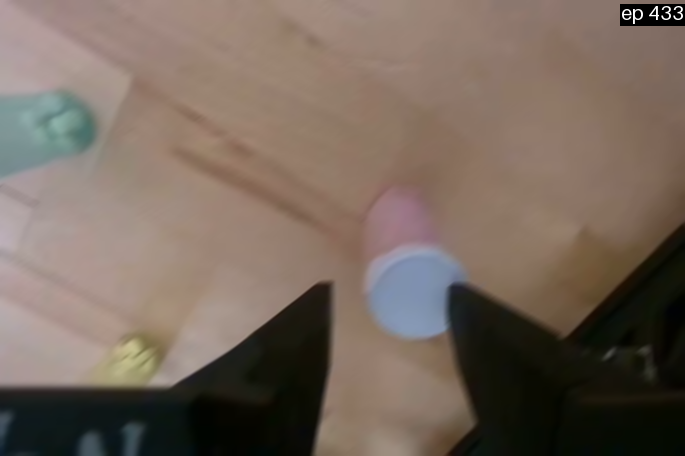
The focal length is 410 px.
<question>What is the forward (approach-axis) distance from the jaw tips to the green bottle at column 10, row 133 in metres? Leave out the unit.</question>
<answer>0.027</answer>
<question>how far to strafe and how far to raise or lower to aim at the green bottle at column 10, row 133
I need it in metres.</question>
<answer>0.113 to the left, 0.040 up</answer>
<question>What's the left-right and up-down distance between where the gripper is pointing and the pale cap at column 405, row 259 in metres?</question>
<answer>0.002 to the right, 0.010 up</answer>
